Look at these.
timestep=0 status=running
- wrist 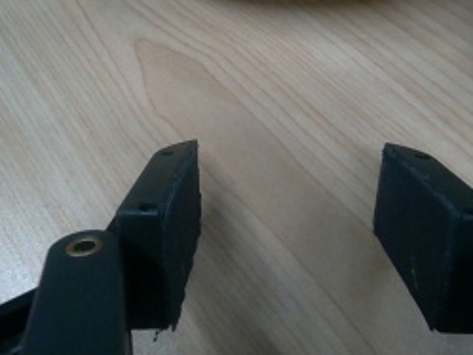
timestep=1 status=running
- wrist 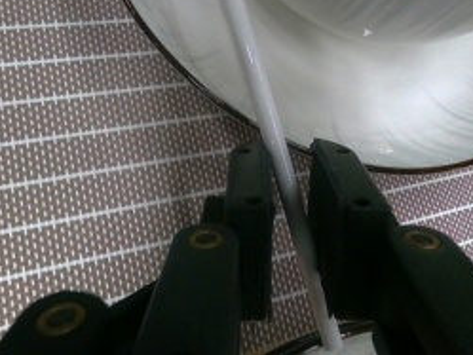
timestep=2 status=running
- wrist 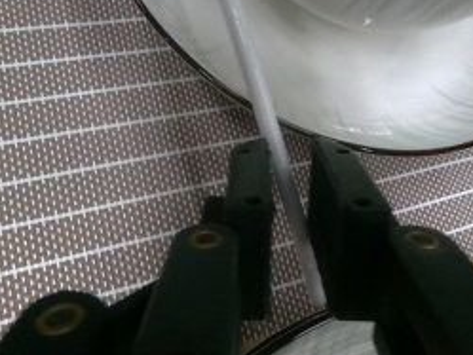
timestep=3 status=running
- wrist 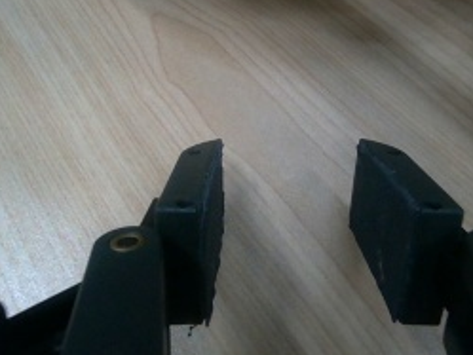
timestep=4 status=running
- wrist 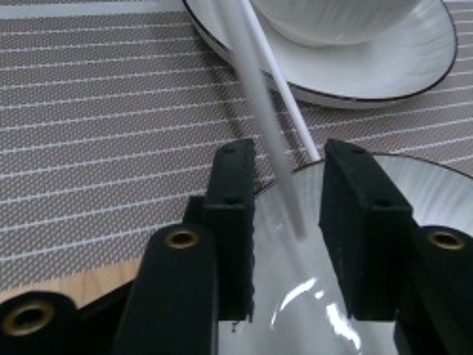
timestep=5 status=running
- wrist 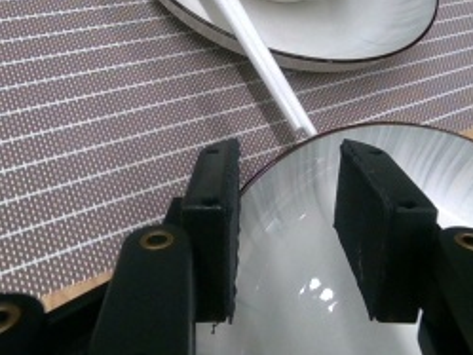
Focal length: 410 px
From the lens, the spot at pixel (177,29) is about twenty-one centimetres away.
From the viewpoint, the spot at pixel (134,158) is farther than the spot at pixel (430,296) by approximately ten centimetres.
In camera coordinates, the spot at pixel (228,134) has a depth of nineteen centimetres.
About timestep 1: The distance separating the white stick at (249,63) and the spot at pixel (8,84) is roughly eight centimetres.
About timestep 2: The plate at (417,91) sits sixteen centimetres from the camera.
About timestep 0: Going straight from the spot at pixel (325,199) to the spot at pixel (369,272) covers two centimetres.
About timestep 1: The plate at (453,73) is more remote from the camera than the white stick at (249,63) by six centimetres.
